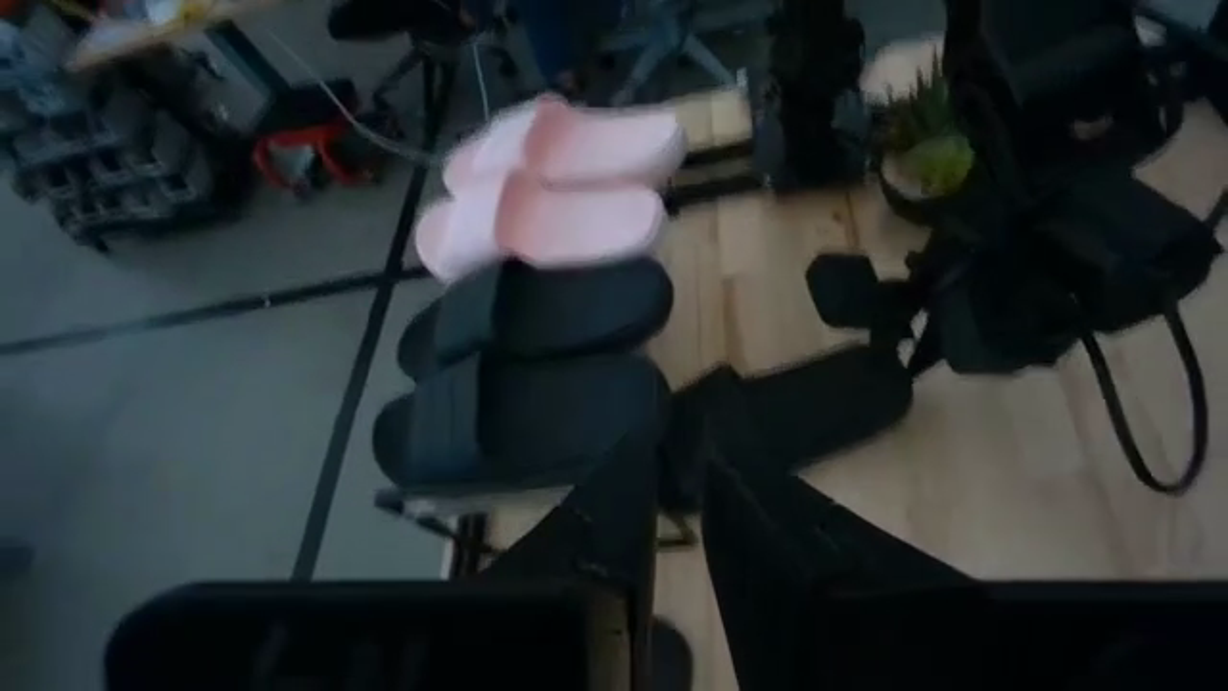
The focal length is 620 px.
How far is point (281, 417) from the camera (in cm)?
207.1
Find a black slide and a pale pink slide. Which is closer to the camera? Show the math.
Black slide: pixel (522, 313), depth ≈ 50.7 cm
Pale pink slide: pixel (586, 146), depth ≈ 59.4 cm
Comparison: 50.7 < 59.4
Closer: black slide
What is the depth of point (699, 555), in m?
0.538
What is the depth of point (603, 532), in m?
0.067
